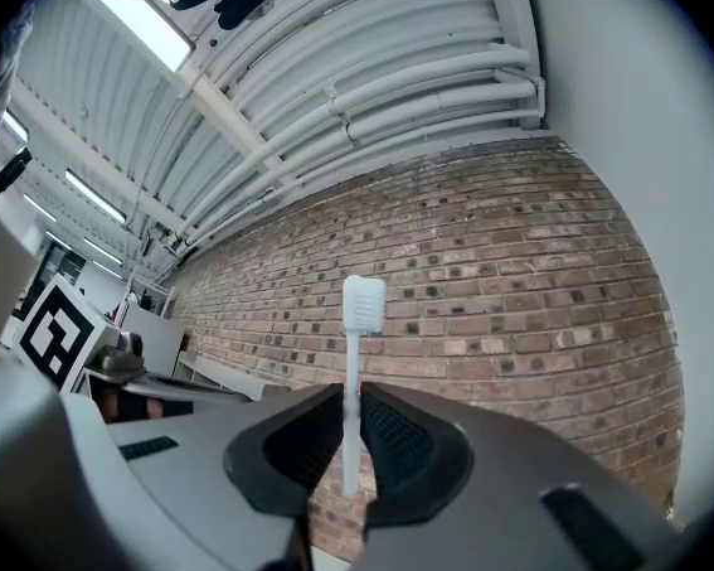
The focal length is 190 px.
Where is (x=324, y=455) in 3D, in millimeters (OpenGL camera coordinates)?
(-16, -87, -78)

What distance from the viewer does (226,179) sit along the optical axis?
1116 mm

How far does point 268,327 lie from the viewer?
82.9cm

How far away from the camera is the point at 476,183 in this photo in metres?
0.69

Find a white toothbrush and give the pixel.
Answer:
(355, 376)

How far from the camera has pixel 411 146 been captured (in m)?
0.93

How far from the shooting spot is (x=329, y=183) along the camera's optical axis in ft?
3.89

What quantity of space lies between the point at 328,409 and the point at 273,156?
1.59 meters

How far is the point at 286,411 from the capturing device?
0.07 meters

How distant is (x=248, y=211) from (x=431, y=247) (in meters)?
1.40

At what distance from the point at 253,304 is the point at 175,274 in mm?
3086

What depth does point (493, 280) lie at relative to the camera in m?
0.50

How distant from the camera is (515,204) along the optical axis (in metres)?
0.57

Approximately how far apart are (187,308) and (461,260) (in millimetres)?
2276

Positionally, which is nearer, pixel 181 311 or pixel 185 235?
pixel 181 311

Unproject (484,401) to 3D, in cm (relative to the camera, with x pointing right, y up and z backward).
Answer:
(31.5, -28.2, -37.7)

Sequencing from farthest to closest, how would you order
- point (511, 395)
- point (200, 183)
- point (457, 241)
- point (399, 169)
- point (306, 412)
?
point (200, 183) > point (399, 169) > point (457, 241) > point (511, 395) > point (306, 412)

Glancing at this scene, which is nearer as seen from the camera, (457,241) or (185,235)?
(457,241)
